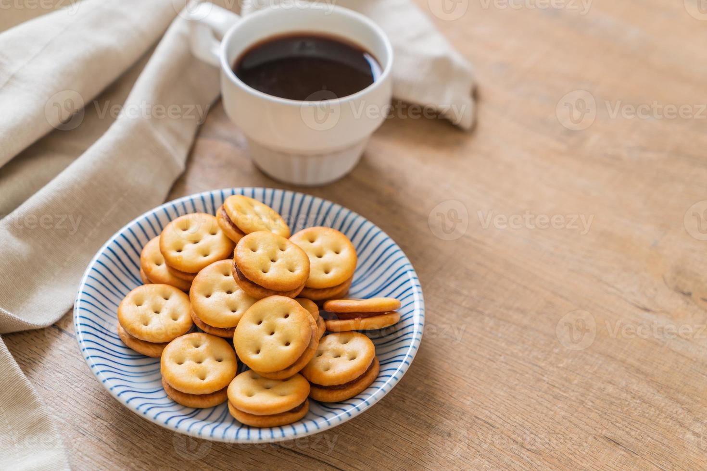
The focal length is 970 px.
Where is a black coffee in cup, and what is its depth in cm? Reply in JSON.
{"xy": [307, 67], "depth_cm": 58.7}
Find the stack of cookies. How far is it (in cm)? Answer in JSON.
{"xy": [254, 314], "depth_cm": 46.7}
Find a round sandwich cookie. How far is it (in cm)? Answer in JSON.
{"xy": [276, 338], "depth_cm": 46.0}
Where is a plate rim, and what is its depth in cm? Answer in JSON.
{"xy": [250, 438], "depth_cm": 43.7}
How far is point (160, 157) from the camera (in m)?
0.59
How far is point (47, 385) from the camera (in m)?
0.49
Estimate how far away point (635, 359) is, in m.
0.53
